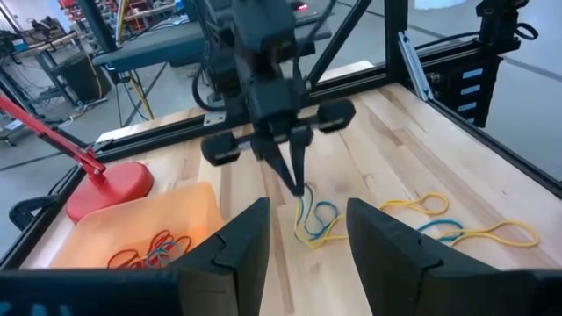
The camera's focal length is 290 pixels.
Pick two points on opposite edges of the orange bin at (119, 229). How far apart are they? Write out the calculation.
Physical span ≈ 19.6 cm
Edges: (58, 253), (218, 209)
Span in the image = √((218 − 58)² + (253 − 209)²) = 166 px
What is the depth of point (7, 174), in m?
2.764
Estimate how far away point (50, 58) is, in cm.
361.3
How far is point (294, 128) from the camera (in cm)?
33.4
